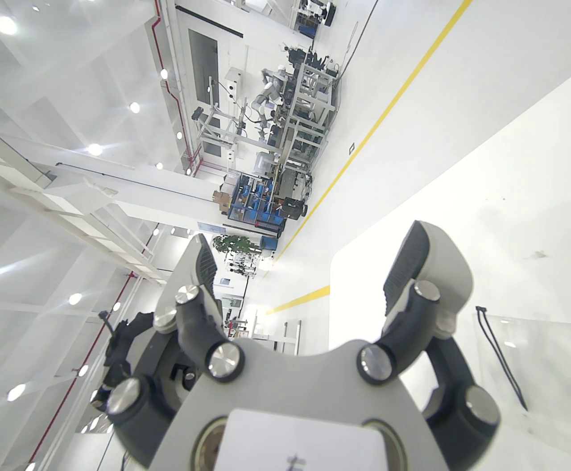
Query: From the camera's viewpoint, is the surface at 101,297 closer in than the surface at 345,310? Write 1 for yes and 0 for no.
Result: 0
Query: From the camera's viewpoint, is the surface at 512,15 closer in than the surface at 159,178? Write 1 for yes and 0 for no.
Result: 1
Query: From the camera's viewpoint, is the surface at 423,173 closer in than the surface at 321,285? Write 1 for yes and 0 for no.
Result: 1
Query: Is distance camera to the surface at 317,215 smaller than 1.9 m? Write 1 for yes and 0 for no.
Result: 0
